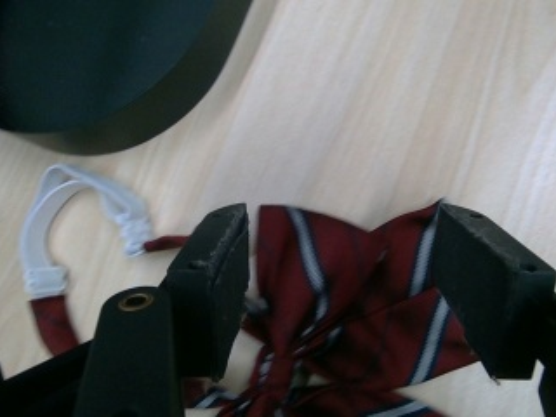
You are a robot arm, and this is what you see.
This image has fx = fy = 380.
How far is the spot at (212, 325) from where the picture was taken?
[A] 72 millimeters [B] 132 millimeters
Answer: A
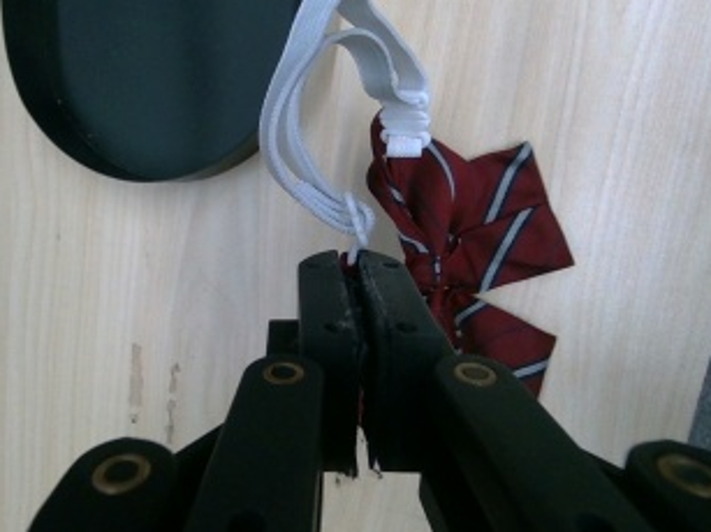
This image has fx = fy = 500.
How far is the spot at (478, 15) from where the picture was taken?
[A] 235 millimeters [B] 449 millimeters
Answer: A
